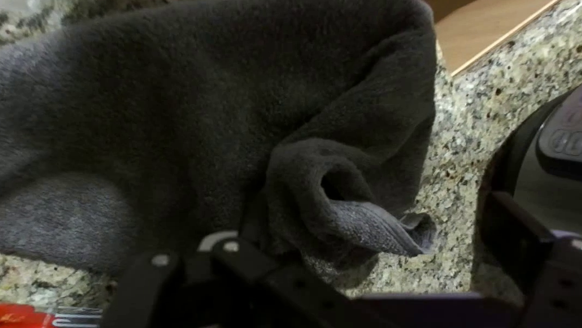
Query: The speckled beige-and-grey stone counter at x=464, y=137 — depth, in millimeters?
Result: 409 millimeters
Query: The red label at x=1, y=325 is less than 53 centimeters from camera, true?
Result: Yep
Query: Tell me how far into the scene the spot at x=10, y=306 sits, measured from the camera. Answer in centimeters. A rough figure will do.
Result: 28 centimeters
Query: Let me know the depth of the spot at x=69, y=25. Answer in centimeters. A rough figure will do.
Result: 26 centimeters
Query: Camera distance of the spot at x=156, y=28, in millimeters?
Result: 261 millimeters
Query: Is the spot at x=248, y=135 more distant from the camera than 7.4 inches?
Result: Yep
